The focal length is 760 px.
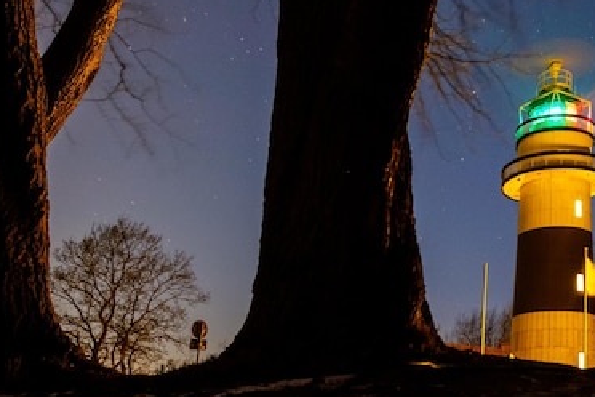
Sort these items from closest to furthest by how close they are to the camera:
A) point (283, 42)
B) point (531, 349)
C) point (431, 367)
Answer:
point (431, 367)
point (283, 42)
point (531, 349)

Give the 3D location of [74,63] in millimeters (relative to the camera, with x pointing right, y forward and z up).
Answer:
(-2089, 7538, 1270)

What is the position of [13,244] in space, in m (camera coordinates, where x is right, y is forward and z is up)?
(-2.10, 5.93, -0.35)

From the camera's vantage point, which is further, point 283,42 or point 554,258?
point 554,258

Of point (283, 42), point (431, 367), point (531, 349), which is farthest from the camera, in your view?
point (531, 349)

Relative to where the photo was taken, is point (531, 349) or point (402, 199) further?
point (531, 349)

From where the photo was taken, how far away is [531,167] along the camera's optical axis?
25371mm

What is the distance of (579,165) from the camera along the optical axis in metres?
24.5

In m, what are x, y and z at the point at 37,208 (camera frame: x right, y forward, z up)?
(-1.99, 6.12, -0.09)

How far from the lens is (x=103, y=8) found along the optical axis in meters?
7.74

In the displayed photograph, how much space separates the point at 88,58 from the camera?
768 centimetres

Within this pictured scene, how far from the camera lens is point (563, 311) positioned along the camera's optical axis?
2300 centimetres

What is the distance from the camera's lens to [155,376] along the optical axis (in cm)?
542

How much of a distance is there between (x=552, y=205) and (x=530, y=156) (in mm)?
2129

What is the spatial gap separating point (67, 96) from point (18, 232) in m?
1.97

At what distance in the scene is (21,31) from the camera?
234 inches

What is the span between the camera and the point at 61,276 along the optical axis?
26376mm

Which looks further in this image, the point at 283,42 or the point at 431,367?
the point at 283,42

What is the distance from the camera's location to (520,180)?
25908 mm

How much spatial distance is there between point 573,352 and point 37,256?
20.4 m

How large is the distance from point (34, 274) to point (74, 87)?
224 centimetres

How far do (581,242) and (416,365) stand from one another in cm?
2099

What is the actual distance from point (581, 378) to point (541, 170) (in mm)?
21736
